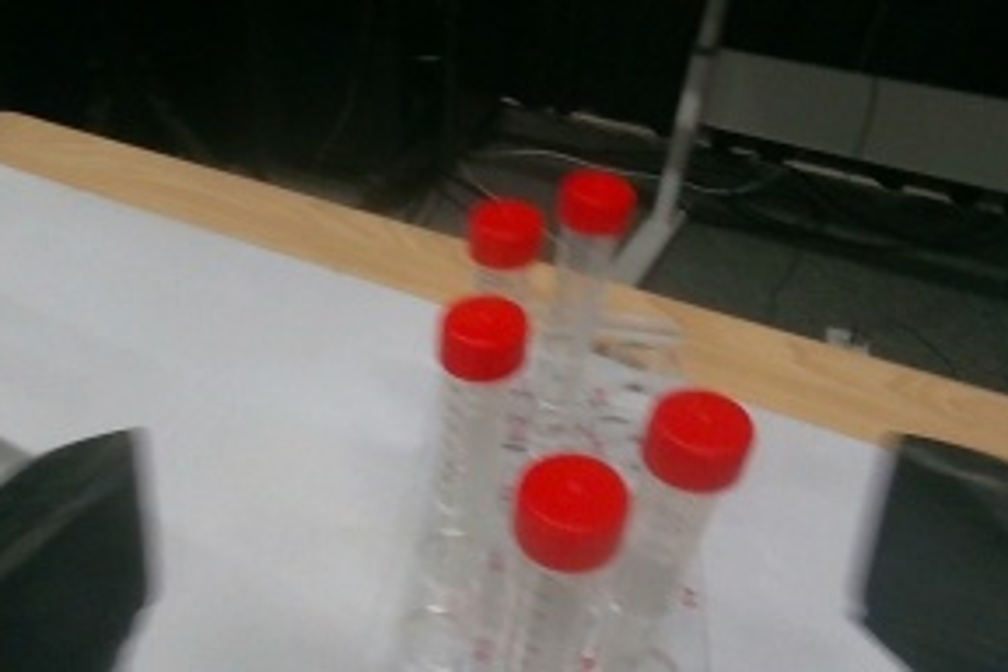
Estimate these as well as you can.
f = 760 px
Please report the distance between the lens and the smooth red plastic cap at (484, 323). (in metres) 0.17 metres
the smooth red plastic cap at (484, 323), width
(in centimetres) 2 centimetres
